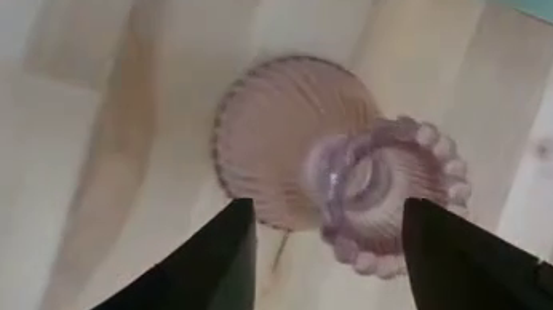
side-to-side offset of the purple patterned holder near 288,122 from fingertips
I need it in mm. Left: 11 millimetres
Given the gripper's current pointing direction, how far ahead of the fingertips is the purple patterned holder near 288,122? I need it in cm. Roughly 9.6 centimetres
